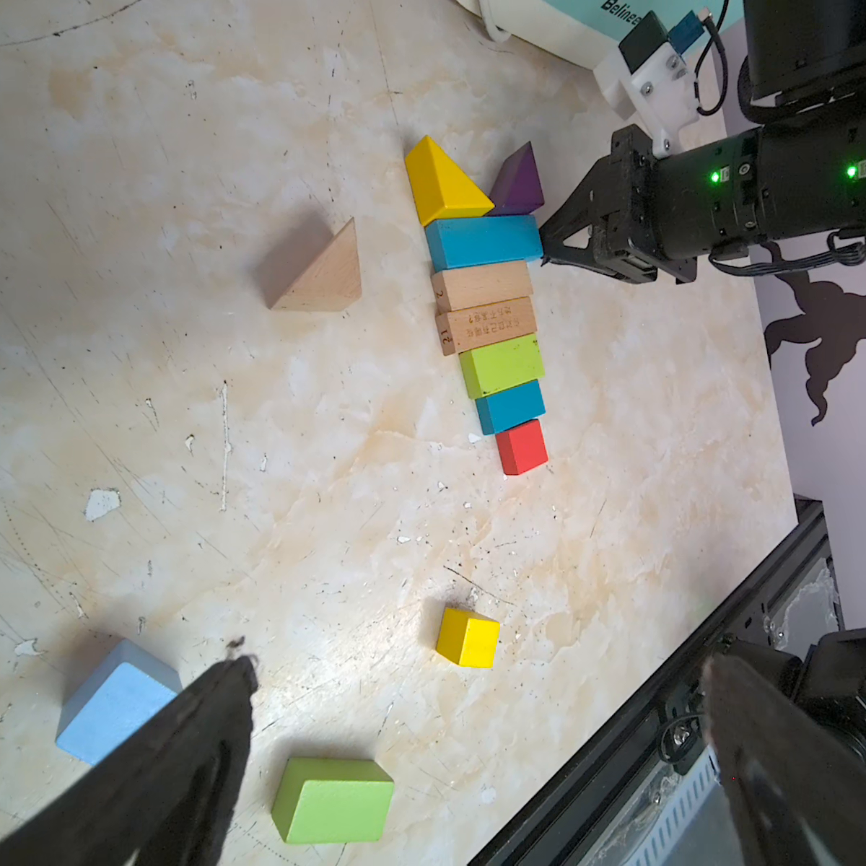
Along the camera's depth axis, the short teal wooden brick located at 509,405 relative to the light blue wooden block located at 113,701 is farther.
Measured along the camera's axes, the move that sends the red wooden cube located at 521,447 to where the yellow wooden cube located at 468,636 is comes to 3.6 centimetres to the left, 10.0 centimetres down and 5.0 centimetres back.
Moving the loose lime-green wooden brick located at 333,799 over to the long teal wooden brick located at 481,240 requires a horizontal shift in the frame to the right.
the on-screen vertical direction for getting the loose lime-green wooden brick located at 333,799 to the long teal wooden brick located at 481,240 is up
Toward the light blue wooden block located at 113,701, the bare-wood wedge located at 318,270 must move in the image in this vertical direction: down.
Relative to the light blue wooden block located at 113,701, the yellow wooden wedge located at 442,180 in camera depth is farther.
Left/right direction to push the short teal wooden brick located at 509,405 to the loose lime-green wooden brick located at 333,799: left.
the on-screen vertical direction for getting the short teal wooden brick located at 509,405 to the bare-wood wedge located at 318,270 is up
